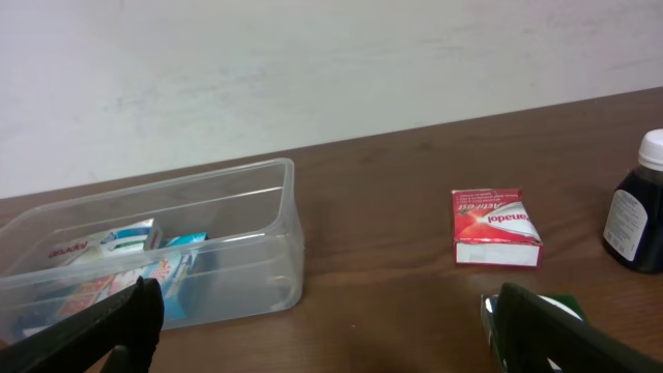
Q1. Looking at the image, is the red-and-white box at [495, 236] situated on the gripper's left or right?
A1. right

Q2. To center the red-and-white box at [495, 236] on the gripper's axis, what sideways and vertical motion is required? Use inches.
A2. right: 5.7 in; down: 3.6 in

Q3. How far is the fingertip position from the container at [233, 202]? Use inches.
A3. about 11.8 in

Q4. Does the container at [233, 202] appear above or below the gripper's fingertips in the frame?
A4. above

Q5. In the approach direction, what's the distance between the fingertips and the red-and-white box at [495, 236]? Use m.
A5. about 0.178 m

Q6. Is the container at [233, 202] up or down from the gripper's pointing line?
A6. down

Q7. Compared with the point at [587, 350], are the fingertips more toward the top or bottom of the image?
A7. top

